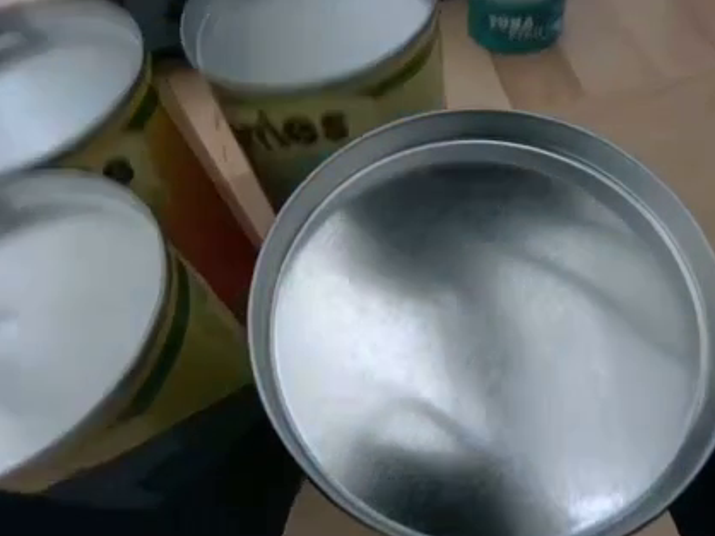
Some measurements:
Which way should the wrist camera pan, left or right, to bring the grey lid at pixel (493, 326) to the middle of the image? Answer: right
To find the grey lid in a copy of this photo flipped top-to-bottom, should you look on the left or right? Answer: right
